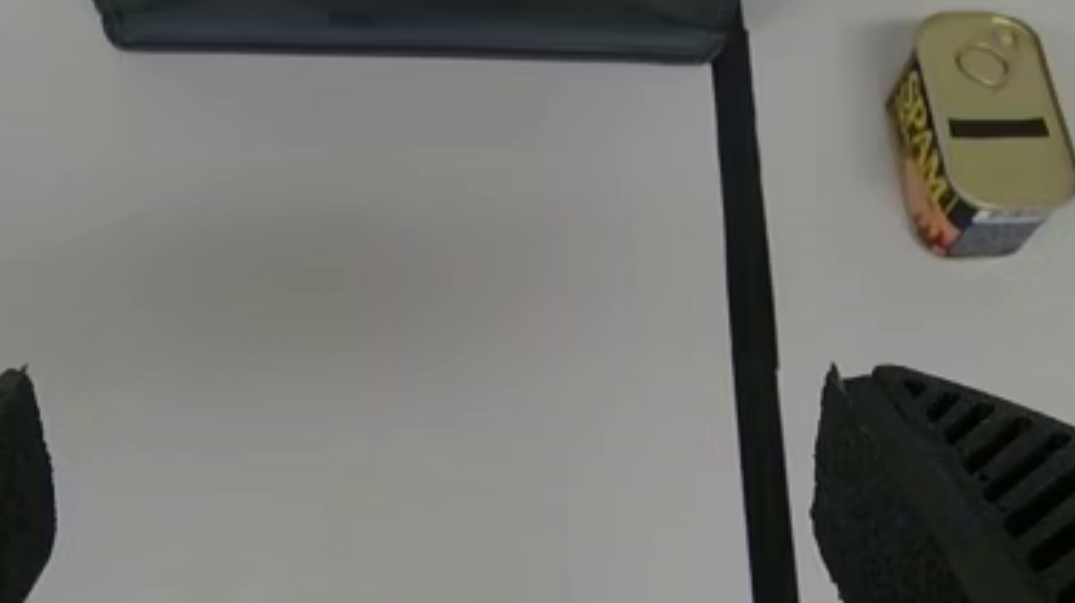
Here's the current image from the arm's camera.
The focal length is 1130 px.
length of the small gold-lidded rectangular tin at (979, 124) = 11 cm.
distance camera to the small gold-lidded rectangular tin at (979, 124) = 47 cm.
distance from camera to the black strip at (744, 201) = 50 cm.
